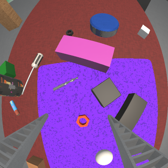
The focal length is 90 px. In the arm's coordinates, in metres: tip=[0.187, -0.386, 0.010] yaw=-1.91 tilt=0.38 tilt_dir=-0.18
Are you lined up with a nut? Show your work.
Nut: pixel (81, 123)
Going straight down, the gripper lands at: (82, 109)
Error right in the picture ≈ -0.001 m
Error up in the picture ≈ -0.033 m
Picture right, in the arm's axes = (cos(yaw), sin(yaw)) = (cos(-1.91), sin(-1.91)) = (-0.333, -0.943)
Picture up, in the arm's axes = (-sin(yaw), cos(yaw)) = (0.943, -0.333)
Move = error right × picture right + error up × picture up = -0.001 × (-0.333, -0.943) + (-0.033) × (0.943, -0.333) = (-0.031, 0.012) m
Target = tip + move = (0.187, -0.386) + (-0.031, 0.012) = (0.156, -0.374) m
Distance to move = √((-0.031)² + 0.012²) = 0.033 m
Lined up (within 0.02 m)? 0.033 ≥ 0.02, so no
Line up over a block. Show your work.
Block: pixel (106, 92)
Going straight down, the gripper lands at: (82, 109)
Error right in the picture ≈ 0.048 m
Error up in the picture ≈ 0.037 m
Picture right, in the arm's axes = (cos(yaw), sin(yaw)) = (cos(-1.91), sin(-1.91)) = (-0.333, -0.943)
Picture up, in the arm's axes = (-sin(yaw), cos(yaw)) = (0.943, -0.333)
Move = error right × picture right + error up × picture up = 0.048 × (-0.333, -0.943) + 0.037 × (0.943, -0.333) = (0.019, -0.058) m
Target = tip + move = (0.187, -0.386) + (0.019, -0.058) = (0.206, -0.444) m
Distance to move = √(0.019² + (-0.058)²) = 0.061 m
Lined up already (within 0.02 m)? 0.061 ≥ 0.02, so no
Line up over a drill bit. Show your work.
Drill bit: pixel (64, 84)
Going straight down, the gripper lands at: (82, 109)
Error right in the picture ≈ -0.042 m
Error up in the picture ≈ 0.058 m
Picture right, in the arm's axes = (cos(yaw), sin(yaw)) = (cos(-1.91), sin(-1.91)) = (-0.333, -0.943)
Picture up, in the arm's axes = (-sin(yaw), cos(yaw)) = (0.943, -0.333)
Move = error right × picture right + error up × picture up = -0.042 × (-0.333, -0.943) + 0.058 × (0.943, -0.333) = (0.069, 0.020) m
Target = tip + move = (0.187, -0.386) + (0.069, 0.020) = (0.256, -0.366) m
Distance to move = √(0.069² + 0.020²) = 0.072 m
Lined up already (within 0.02 m)? 0.072 ≥ 0.02, so no
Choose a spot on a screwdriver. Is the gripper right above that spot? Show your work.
Screwdriver: pixel (35, 65)
Going straight down, the gripper lands at: (82, 109)
Error right in the picture ≈ -0.126 m
Error up in the picture ≈ 0.108 m
Picture right, in the arm's axes = (cos(yaw), sin(yaw)) = (cos(-1.91), sin(-1.91)) = (-0.333, -0.943)
Picture up, in the arm's axes = (-sin(yaw), cos(yaw)) = (0.943, -0.333)
Move = error right × picture right + error up × picture up = -0.126 × (-0.333, -0.943) + 0.108 × (0.943, -0.333) = (0.144, 0.083) m
Target = tip + move = (0.187, -0.386) + (0.144, 0.083) = (0.331, -0.303) m
Distance to move = √(0.144² + 0.083²) = 0.166 m
Lined up (within 0.02 m)? 0.166 ≥ 0.02, so no
